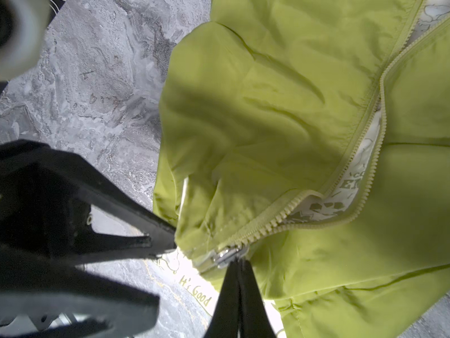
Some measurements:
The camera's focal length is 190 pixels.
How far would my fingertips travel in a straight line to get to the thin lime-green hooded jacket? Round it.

From the end effector fingertips to the thin lime-green hooded jacket it is 17 cm.

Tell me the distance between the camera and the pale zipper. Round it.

Along the camera's viewing axis, the pale zipper is 10 cm out.

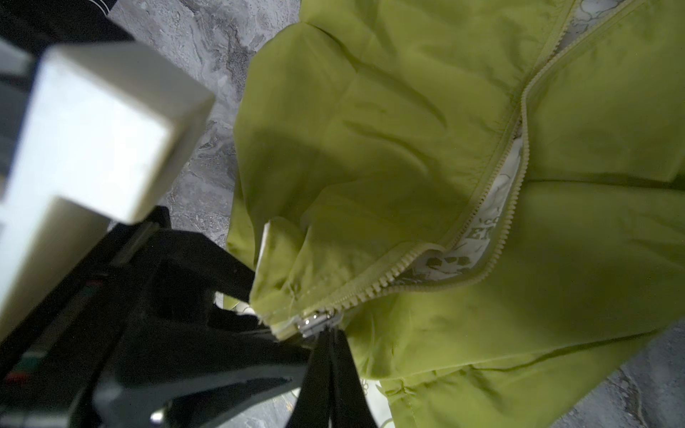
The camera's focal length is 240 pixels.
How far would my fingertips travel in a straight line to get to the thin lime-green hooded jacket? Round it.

From the end effector fingertips to the thin lime-green hooded jacket it is 17 cm.

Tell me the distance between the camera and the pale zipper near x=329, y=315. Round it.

Along the camera's viewing axis, the pale zipper near x=329, y=315 is 10 cm out.

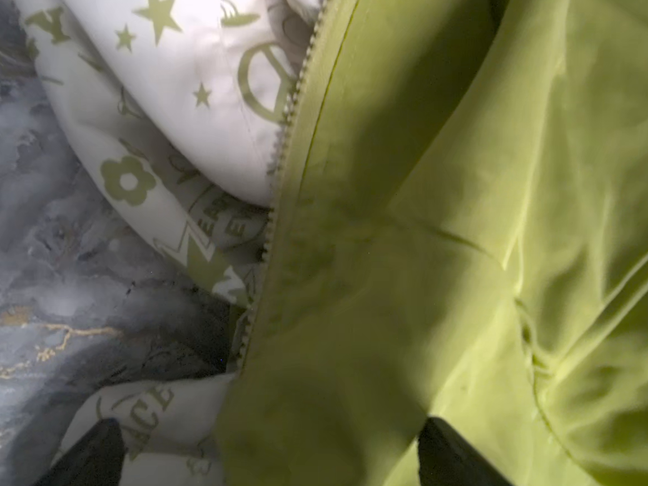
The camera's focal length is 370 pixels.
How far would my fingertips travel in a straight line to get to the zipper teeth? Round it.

From the end effector fingertips to the zipper teeth it is 8 cm.

